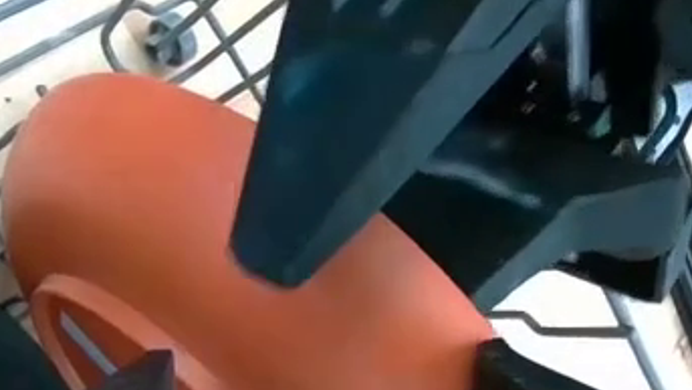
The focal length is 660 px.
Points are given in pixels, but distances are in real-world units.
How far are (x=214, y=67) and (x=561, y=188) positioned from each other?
24.7 centimetres

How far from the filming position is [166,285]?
4.22 inches

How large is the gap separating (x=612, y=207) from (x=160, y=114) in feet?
0.284

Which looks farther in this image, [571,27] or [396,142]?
[571,27]

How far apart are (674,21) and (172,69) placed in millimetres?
239

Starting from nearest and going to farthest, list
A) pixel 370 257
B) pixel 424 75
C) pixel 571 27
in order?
1. pixel 424 75
2. pixel 370 257
3. pixel 571 27

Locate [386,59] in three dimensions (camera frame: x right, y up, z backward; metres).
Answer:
(0.004, 0.016, -0.081)

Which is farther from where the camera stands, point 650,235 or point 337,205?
point 650,235

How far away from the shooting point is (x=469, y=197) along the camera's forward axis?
12.8cm

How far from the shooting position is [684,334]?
62.4cm

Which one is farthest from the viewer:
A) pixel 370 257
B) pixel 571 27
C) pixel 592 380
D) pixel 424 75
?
pixel 592 380

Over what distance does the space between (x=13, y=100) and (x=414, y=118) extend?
0.820 feet

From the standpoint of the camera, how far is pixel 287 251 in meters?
0.081

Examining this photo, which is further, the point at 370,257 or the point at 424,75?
the point at 370,257

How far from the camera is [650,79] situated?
0.480 ft

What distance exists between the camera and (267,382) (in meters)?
0.103

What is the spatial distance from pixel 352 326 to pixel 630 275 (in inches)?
4.09

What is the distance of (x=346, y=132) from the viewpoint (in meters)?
0.080

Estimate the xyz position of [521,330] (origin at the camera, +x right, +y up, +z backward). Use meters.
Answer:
(0.122, -0.097, -0.476)

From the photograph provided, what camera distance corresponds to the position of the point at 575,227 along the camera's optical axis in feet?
0.419

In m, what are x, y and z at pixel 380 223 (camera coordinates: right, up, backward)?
(0.005, -0.005, -0.106)

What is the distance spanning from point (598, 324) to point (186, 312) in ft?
1.625

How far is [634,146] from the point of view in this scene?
146 mm
